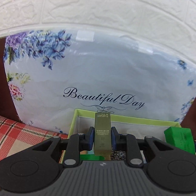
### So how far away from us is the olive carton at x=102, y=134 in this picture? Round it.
Estimated at 13 cm.

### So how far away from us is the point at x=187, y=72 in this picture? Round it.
Estimated at 18 cm.

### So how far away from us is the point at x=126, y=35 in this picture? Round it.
Estimated at 17 cm.

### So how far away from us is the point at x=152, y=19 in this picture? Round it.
Estimated at 15 cm.

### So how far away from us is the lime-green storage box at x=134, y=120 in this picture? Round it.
Estimated at 24 cm.

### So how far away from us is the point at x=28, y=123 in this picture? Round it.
Estimated at 29 cm.

